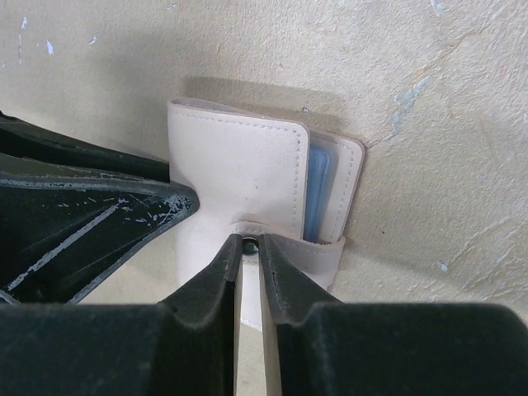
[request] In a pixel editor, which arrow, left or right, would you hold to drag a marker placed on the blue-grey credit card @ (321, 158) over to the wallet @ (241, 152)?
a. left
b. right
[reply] a.
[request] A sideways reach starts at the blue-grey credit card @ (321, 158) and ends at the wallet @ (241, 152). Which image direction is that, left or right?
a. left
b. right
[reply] a.
